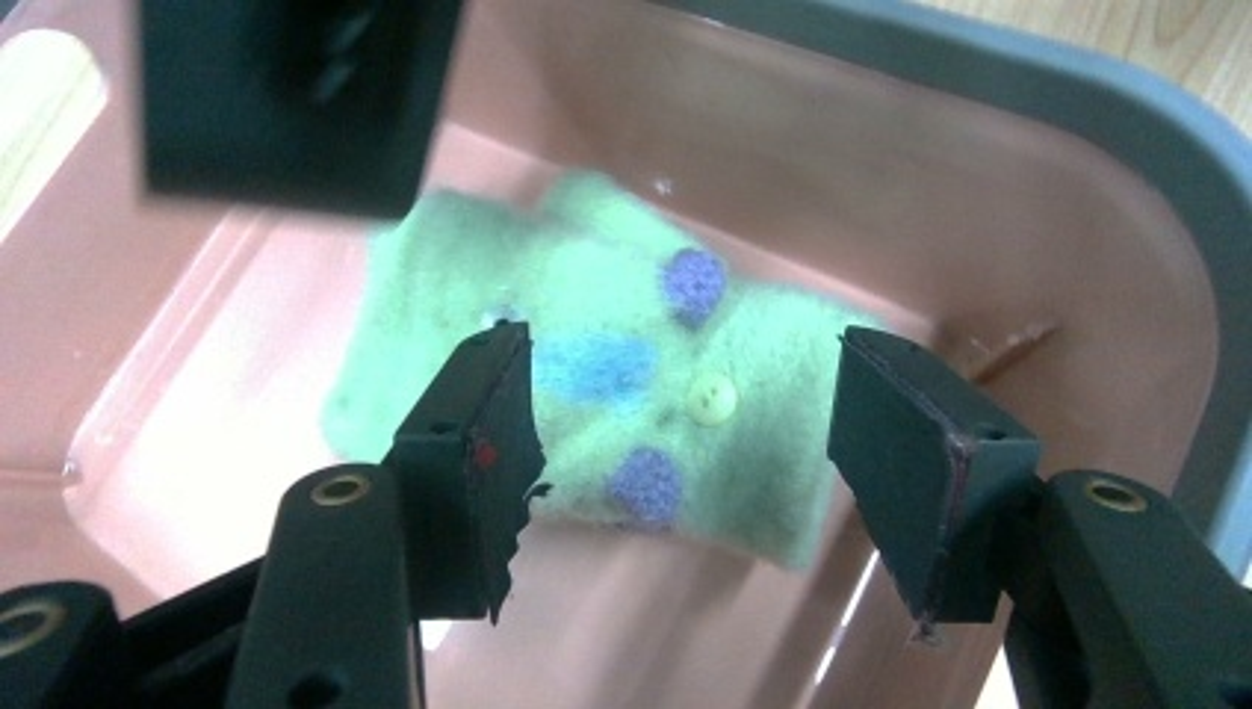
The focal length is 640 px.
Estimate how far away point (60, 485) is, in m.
0.204
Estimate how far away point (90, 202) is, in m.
0.188
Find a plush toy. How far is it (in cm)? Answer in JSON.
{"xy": [689, 353], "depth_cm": 13.7}
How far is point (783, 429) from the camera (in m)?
0.130
